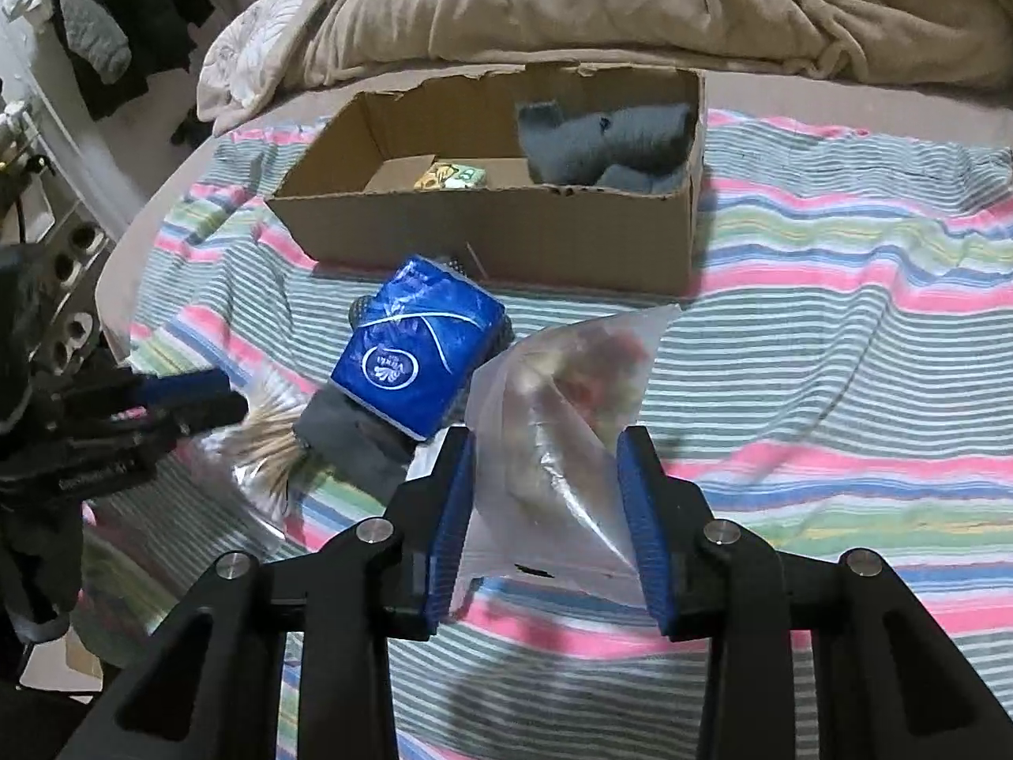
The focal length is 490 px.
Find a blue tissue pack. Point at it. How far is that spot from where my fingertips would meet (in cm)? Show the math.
Where the fingertips would meet: at (550, 446), depth ≈ 12.9 cm
Blue tissue pack: at (428, 327), depth ≈ 21.8 cm
Forward = object depth − fingertip depth = 21.8 − 12.9 = 8.9 cm
Right of the fingertips ≈ -5.5 cm
Down from the fingertips ≈ -2.9 cm
Straight-line distance = √(forward² + right² + down²) = √(8.9² + (-5.5)² + (-2.9)²) = 10.9 cm
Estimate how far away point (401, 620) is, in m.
0.062
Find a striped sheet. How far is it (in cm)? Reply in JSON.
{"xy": [871, 370], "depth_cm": 18.7}
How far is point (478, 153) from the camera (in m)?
0.342
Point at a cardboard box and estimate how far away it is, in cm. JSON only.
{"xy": [349, 202], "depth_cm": 24.2}
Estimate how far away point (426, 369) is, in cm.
21.3
